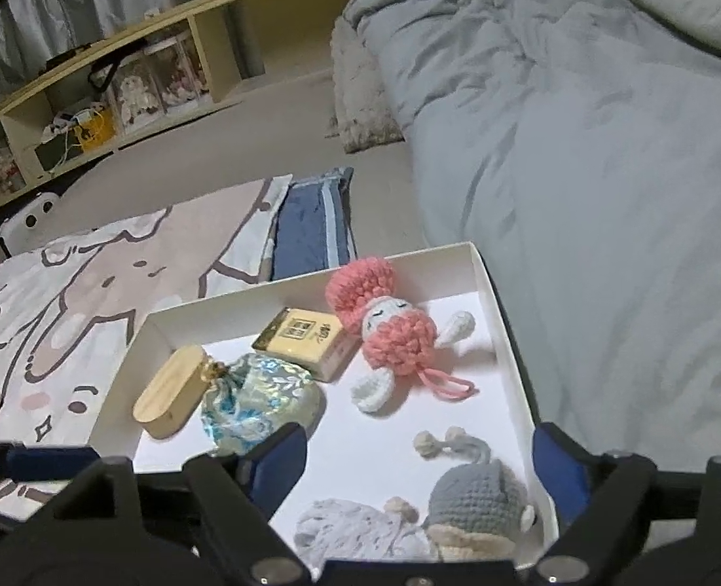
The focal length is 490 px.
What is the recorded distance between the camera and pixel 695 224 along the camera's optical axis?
0.662 ft

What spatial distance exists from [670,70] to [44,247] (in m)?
0.991

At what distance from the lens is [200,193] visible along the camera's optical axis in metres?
0.800

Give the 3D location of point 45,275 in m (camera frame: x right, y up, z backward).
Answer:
(-0.540, 0.034, -0.706)

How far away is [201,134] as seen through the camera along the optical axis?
105.5 centimetres

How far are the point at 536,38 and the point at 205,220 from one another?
49.8 centimetres

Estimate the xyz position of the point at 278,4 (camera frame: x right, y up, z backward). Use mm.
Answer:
(-259, 826, -1216)

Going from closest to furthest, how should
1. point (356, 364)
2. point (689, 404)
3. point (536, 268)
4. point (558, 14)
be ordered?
point (689, 404), point (536, 268), point (356, 364), point (558, 14)

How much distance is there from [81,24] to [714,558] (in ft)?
6.104

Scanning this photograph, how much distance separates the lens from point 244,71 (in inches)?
53.27

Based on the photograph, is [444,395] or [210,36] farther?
[210,36]

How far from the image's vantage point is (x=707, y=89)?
0.311 meters

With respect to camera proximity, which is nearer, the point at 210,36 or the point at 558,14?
the point at 558,14

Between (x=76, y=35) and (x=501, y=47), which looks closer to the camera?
(x=501, y=47)

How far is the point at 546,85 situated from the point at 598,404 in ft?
1.183

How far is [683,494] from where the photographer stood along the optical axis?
0.233ft

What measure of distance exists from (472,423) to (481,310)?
115 mm

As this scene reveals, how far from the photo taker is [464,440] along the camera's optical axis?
0.953 feet

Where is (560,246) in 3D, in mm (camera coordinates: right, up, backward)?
(123, 30, -283)

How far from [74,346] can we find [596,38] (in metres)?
0.718

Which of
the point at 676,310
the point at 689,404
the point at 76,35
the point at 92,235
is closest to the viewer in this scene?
the point at 689,404

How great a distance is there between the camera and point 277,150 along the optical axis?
2.871 feet

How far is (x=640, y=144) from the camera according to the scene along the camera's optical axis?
273 millimetres
